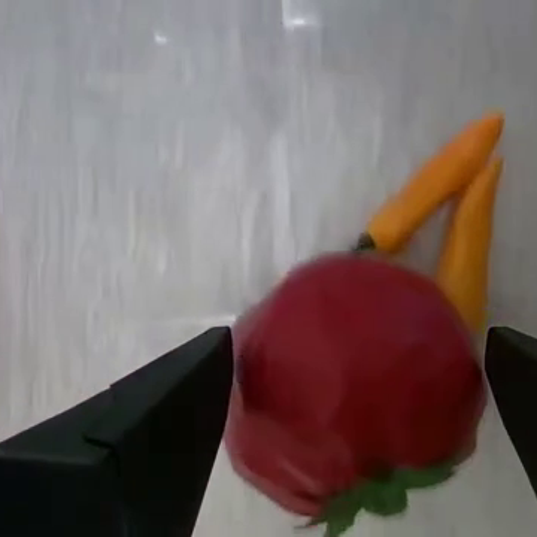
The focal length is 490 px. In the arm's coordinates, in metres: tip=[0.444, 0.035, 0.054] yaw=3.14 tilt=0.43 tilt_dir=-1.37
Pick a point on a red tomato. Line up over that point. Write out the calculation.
Red tomato: at (357, 379)
Going straight down, the gripper lands at: (363, 357)
Gap right in the picture: about -0.001 m
Gap up in the picture: about -0.003 m
Picture right, in the arm's axes = (cos(yaw), sin(yaw)) = (cos(3.14), sin(3.14)) = (-1.000, 0.002)
Picture up, in the arm's axes = (-sin(yaw), cos(yaw)) = (-0.002, -1.000)
Move = gap right * picture right + gap up * picture up = -0.001 * (-1.000, 0.002) + (-0.003) * (-0.002, -1.000) = (0.001, 0.003) m
New position = tip + move = (0.444, 0.035) + (0.001, 0.003) = (0.445, 0.038) m
Length of the move = sqrt(0.001^2 + 0.003^2) = 0.003 m
Lined up before moving (within 0.02 m)? 0.003 < 0.02, so yes
